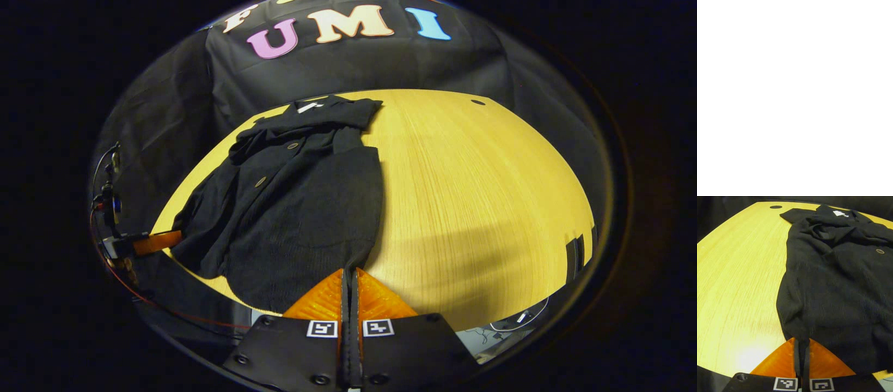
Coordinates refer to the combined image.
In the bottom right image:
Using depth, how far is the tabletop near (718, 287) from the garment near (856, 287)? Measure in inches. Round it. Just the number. 8
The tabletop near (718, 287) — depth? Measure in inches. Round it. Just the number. 7
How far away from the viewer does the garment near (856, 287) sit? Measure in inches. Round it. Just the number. 7
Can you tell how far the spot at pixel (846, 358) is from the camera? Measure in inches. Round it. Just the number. 5
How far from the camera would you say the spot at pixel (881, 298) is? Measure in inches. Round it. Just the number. 6
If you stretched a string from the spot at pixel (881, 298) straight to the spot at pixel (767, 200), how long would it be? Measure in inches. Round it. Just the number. 34
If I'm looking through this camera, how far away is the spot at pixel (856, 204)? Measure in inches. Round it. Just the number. 24
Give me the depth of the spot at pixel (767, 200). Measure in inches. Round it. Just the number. 25
